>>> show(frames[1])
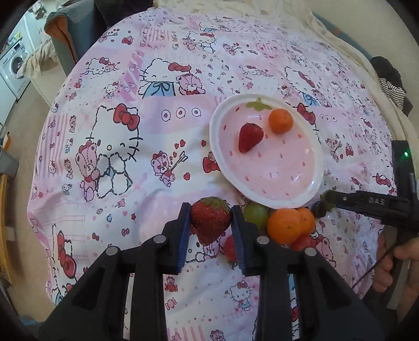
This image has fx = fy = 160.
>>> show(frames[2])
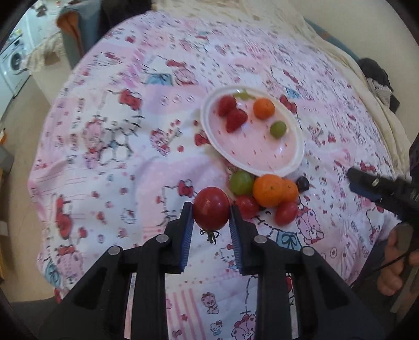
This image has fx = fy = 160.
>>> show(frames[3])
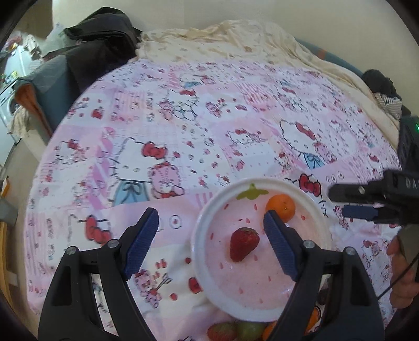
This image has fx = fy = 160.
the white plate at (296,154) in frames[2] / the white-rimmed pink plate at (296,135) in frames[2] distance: 0.05 m
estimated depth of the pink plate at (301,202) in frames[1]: 0.19 m
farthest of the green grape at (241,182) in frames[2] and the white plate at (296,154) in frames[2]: the white plate
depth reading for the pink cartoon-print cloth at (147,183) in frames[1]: 0.19 m
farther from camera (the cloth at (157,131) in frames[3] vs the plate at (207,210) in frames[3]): the cloth
